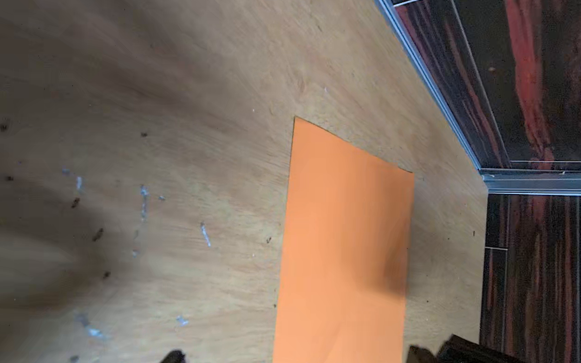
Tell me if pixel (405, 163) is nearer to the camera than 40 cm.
Yes

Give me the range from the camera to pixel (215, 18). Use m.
0.149 m

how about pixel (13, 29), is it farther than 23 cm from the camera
No

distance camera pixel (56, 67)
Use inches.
4.0 in

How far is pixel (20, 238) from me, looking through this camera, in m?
0.093 m

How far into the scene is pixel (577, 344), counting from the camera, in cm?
53.8 cm

